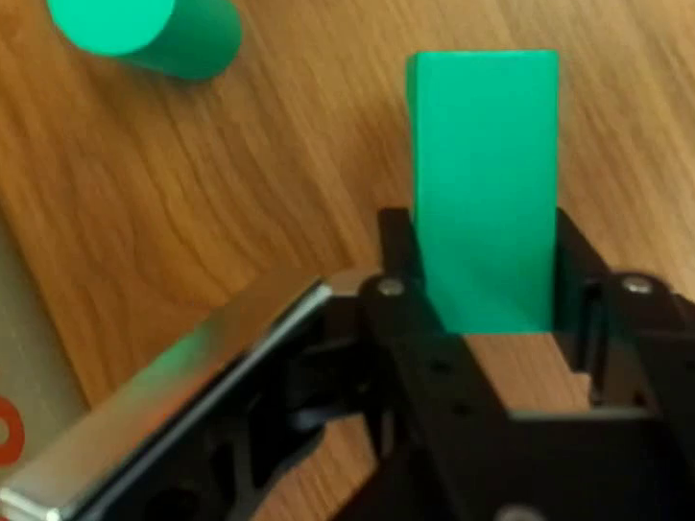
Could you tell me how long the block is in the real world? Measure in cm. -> ~6.2 cm.
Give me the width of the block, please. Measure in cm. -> ~3.1 cm.
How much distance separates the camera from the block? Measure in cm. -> ~15.5 cm.
